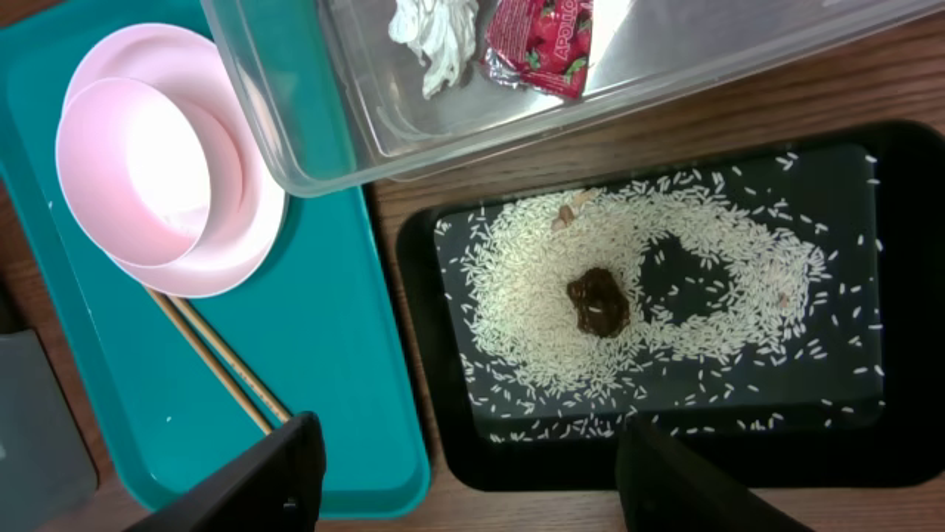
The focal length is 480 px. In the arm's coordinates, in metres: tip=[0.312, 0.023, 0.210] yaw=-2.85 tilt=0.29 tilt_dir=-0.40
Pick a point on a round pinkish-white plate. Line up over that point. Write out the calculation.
Round pinkish-white plate: at (158, 53)
Where the gripper would land: (546, 239)
Gap right in the image ≈ -0.265 m
Gap up in the image ≈ 0.117 m
Image right, in the arm's axes = (cos(yaw), sin(yaw)) = (cos(-2.85), sin(-2.85)) = (-0.958, -0.287)
Image up, in the arm's axes = (-sin(yaw), cos(yaw)) = (0.287, -0.958)
Move = gap right × image right + gap up × image up = -0.265 × (-0.958, -0.287) + 0.117 × (0.287, -0.958) = (0.287, -0.036) m
Target = tip + move = (0.312, 0.023) + (0.287, -0.036) = (0.599, -0.013) m
Distance to move = √(0.287² + (-0.036)²) = 0.289 m
Lined up already (within 0.02 m)? 0.289 ≥ 0.02, so no
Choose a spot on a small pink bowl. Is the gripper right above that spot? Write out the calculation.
Small pink bowl: at (149, 169)
Where the gripper would land: (546, 239)
Gap right in the image ≈ -0.292 m
Gap up in the image ≈ 0.040 m
Image right, in the arm's axes = (cos(yaw), sin(yaw)) = (cos(-2.85), sin(-2.85)) = (-0.958, -0.287)
Image up, in the arm's axes = (-sin(yaw), cos(yaw)) = (0.287, -0.958)
Move = gap right × image right + gap up × image up = -0.292 × (-0.958, -0.287) + 0.040 × (0.287, -0.958) = (0.291, 0.045) m
Target = tip + move = (0.312, 0.023) + (0.291, 0.045) = (0.603, 0.068) m
Distance to move = √(0.291² + 0.045²) = 0.294 m
Lined up (within 0.02 m)? 0.294 ≥ 0.02, so no
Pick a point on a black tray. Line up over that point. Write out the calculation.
Black tray: at (877, 448)
Where the gripper would land: (546, 239)
Gap right in the image ≈ 0.194 m
Gap up in the image ≈ -0.112 m
Image right, in the arm's axes = (cos(yaw), sin(yaw)) = (cos(-2.85), sin(-2.85)) = (-0.958, -0.287)
Image up, in the arm's axes = (-sin(yaw), cos(yaw)) = (0.287, -0.958)
Move = gap right × image right + gap up × image up = 0.194 × (-0.958, -0.287) + (-0.112) × (0.287, -0.958) = (-0.218, 0.052) m
Target = tip + move = (0.312, 0.023) + (-0.218, 0.052) = (0.094, 0.075) m
Distance to move = √((-0.218)² + 0.052²) = 0.224 m
Lined up already (within 0.02 m)? 0.224 ≥ 0.02, so no
